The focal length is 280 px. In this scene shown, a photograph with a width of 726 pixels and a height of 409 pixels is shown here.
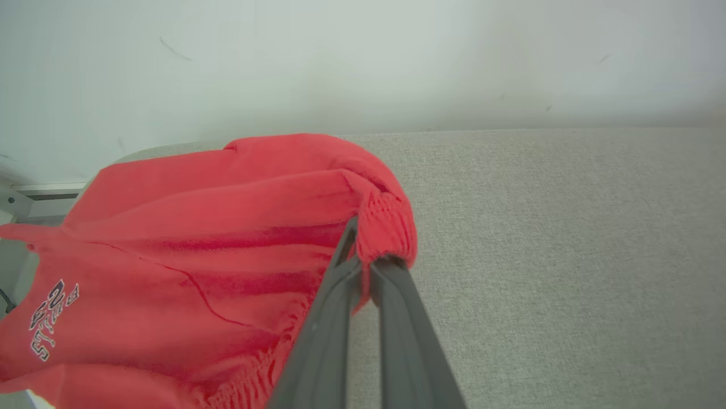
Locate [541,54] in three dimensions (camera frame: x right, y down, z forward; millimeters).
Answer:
(229, -180, 343)

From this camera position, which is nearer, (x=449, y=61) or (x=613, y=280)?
(x=613, y=280)

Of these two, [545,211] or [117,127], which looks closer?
[545,211]

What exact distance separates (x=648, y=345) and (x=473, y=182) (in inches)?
6.43

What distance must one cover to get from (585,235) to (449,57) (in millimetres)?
251

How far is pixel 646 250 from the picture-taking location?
20.9 cm

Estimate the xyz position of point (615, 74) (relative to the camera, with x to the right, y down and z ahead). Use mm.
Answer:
(354, -170, 369)

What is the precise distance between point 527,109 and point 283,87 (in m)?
0.367

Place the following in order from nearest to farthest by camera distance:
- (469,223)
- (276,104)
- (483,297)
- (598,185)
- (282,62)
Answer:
(483,297)
(469,223)
(598,185)
(282,62)
(276,104)

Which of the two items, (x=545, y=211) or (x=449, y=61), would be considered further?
(x=449, y=61)

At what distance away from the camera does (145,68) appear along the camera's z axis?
0.343m

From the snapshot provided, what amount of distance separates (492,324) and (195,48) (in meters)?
0.411

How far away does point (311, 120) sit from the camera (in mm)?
431

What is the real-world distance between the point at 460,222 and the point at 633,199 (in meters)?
0.164

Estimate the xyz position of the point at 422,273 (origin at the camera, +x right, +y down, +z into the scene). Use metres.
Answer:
(0.045, 0.056, 0.203)

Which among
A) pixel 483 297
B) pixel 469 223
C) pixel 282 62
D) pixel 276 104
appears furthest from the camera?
pixel 276 104

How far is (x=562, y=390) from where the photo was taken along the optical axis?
165 millimetres

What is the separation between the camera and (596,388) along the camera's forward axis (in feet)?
0.542

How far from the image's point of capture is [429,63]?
351 mm

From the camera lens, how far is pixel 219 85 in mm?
371

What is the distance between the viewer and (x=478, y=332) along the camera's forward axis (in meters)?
0.183

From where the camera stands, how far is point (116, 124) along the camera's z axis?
1.384ft

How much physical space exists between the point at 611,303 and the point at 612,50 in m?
0.333
